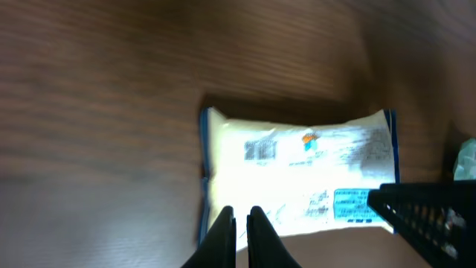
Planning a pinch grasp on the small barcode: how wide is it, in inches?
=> around 0.6 in
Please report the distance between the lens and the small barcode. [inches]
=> around 7.9 in
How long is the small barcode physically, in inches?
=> around 1.0 in
